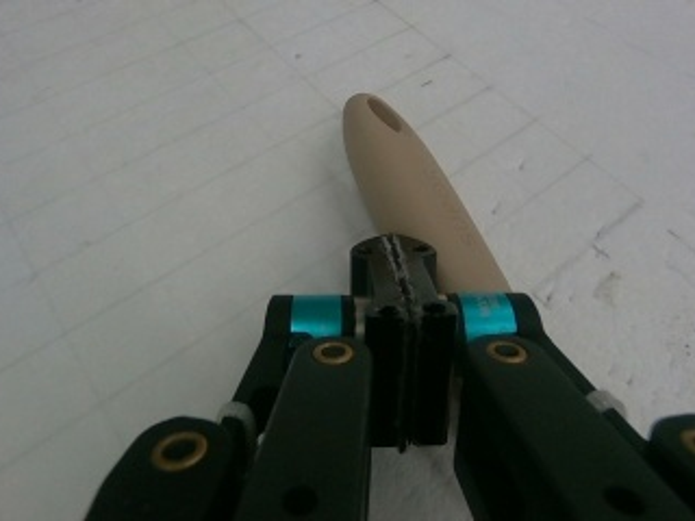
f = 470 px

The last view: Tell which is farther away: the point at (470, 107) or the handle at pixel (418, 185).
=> point at (470, 107)
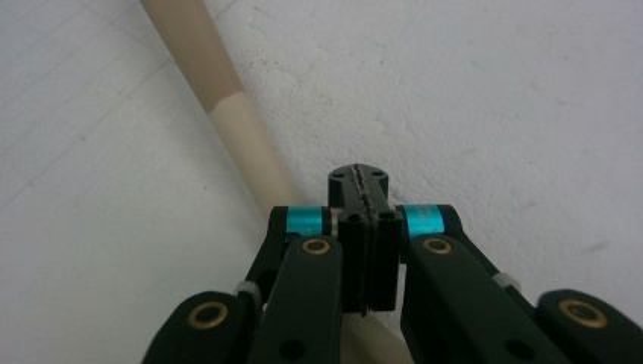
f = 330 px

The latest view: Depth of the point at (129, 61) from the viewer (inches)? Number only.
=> 5.6
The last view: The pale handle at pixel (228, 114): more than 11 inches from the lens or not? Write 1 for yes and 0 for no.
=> 0
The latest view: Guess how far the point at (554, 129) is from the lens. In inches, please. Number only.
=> 4.8
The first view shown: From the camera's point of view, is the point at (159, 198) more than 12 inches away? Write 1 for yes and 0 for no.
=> 0
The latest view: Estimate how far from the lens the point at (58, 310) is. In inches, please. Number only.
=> 4.1
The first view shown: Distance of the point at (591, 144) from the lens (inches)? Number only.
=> 5.7
